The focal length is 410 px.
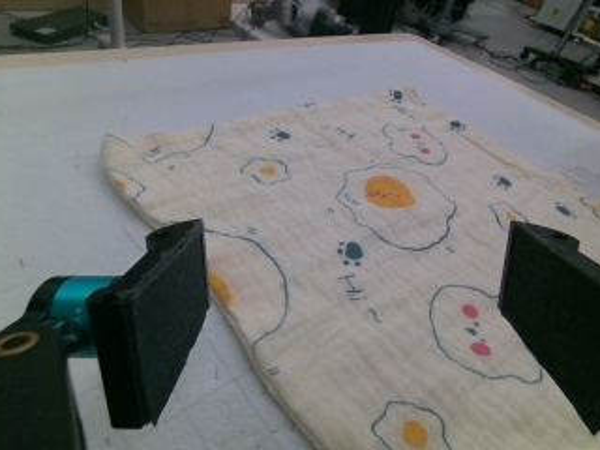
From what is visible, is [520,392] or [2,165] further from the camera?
[2,165]

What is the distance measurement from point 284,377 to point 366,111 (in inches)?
10.17

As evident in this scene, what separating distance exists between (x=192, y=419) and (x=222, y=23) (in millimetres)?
2616

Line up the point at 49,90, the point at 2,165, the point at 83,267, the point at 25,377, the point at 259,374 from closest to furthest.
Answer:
the point at 25,377 → the point at 259,374 → the point at 83,267 → the point at 2,165 → the point at 49,90

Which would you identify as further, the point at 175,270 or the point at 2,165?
the point at 2,165

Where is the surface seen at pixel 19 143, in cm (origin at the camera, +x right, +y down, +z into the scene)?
(-15.8, -4.6, 23.5)

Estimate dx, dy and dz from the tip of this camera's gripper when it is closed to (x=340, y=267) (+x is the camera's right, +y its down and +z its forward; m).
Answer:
(0.007, 0.014, 0.092)

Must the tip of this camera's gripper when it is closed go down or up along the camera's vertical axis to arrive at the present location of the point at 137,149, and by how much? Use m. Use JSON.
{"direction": "up", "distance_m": 0.054}

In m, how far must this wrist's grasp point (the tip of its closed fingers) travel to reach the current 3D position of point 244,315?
0.077

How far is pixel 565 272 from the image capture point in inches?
2.98

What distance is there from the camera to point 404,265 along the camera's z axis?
214 millimetres

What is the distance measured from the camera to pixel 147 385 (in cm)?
6.9

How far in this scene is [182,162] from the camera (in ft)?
0.818

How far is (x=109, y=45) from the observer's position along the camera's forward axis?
181.2 centimetres

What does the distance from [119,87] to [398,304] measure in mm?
255

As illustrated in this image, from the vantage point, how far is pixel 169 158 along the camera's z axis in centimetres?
24.9

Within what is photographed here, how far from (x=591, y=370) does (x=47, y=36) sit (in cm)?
226.8

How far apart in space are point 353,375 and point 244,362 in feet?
0.142

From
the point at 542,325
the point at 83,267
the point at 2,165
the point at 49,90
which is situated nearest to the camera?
the point at 542,325

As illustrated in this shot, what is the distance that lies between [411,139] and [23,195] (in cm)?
26.2

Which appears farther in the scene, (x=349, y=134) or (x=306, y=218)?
(x=349, y=134)

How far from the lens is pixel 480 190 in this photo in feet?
0.938

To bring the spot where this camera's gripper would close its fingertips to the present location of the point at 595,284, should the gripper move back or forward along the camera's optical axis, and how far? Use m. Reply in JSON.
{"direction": "back", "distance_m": 0.045}

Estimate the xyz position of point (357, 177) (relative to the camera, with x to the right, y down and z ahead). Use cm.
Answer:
(3.8, -3.2, 27.0)

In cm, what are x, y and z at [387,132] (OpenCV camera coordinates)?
(7.1, -7.6, 32.9)

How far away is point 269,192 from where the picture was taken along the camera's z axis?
0.242 metres

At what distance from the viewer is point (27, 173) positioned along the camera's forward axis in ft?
0.714
